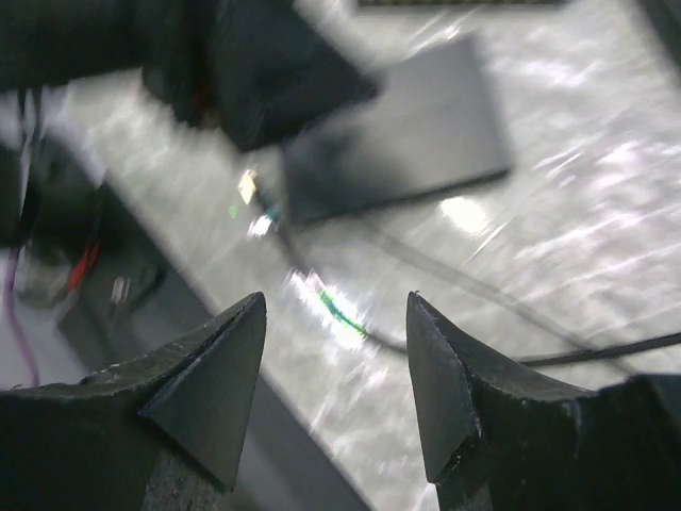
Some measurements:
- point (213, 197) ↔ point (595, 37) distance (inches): 12
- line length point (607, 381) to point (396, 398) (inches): 5
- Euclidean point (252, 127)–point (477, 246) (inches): 7
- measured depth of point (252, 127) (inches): 6
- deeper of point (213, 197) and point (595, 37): point (213, 197)
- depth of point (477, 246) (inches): 12
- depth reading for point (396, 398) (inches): 12
